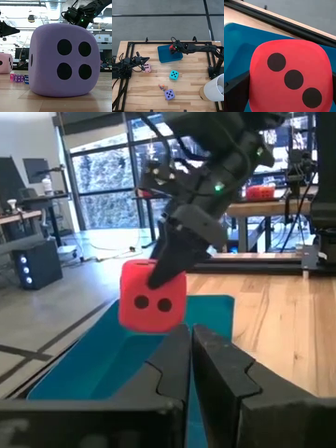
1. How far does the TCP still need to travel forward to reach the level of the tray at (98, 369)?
25.0 centimetres.
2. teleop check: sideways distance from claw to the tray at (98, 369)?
Left 10.2 centimetres.
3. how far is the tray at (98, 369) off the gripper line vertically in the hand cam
Down 19.5 centimetres.
